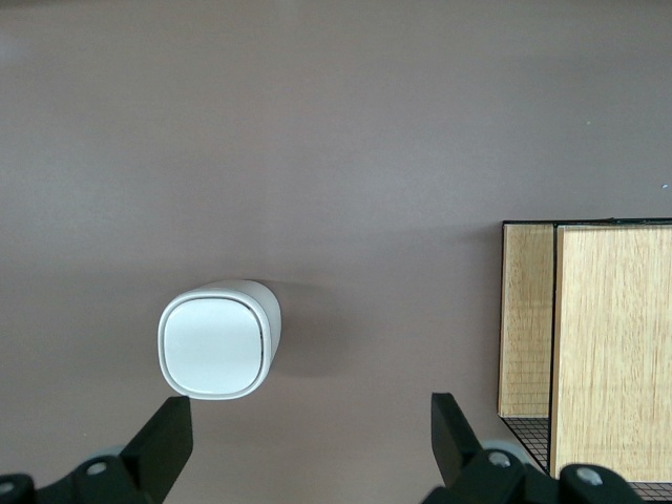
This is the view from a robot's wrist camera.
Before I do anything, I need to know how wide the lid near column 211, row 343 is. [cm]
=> 12.0cm.
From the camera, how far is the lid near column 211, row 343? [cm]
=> 47.5cm.
